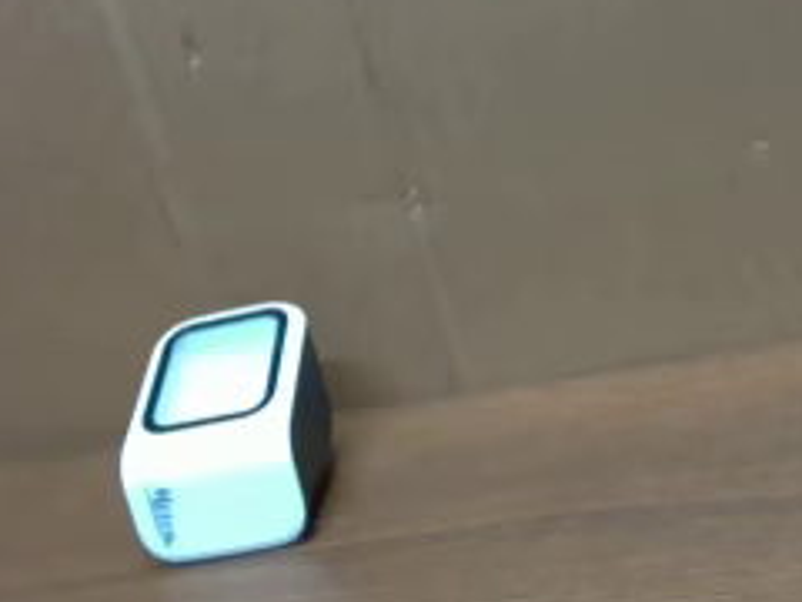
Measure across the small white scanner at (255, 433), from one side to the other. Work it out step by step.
Real size ≈ 10.1 cm
Edges: (128, 433), (329, 433)
Apparent size = 329 - 128 = 201 px
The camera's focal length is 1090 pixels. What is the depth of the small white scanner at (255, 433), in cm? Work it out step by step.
Depth = focal length · real size / apparent size = 1090 · 10.1 / 201 = 54.8 cm
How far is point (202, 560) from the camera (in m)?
0.543
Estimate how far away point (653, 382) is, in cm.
60.8
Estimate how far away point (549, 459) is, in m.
0.557
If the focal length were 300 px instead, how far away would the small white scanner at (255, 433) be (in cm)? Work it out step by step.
Depth = focal length · real size / apparent size = 300 · 10.1 / 201 = 15.1 cm
